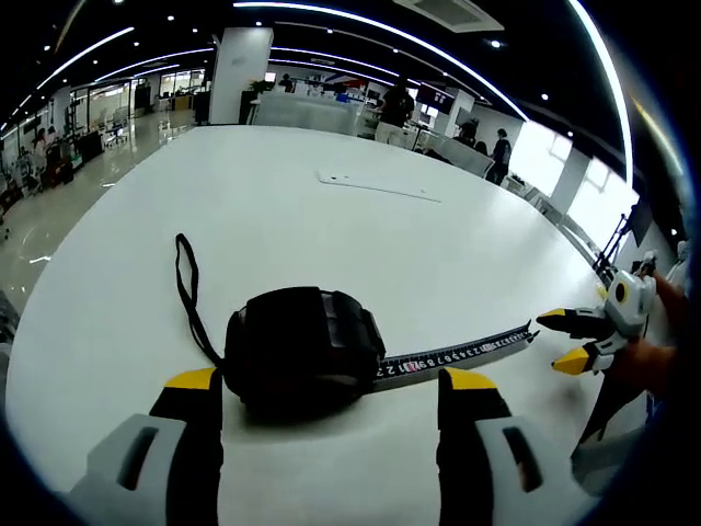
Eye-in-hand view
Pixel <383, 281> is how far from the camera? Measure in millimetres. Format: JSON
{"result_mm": 248}
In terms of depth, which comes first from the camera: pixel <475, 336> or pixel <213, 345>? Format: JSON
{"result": "pixel <213, 345>"}
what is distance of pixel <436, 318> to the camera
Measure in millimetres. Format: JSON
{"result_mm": 224}
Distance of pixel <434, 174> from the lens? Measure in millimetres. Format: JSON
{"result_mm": 729}
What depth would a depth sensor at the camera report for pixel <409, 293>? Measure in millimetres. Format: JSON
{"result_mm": 243}
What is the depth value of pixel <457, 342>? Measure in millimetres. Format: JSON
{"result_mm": 205}
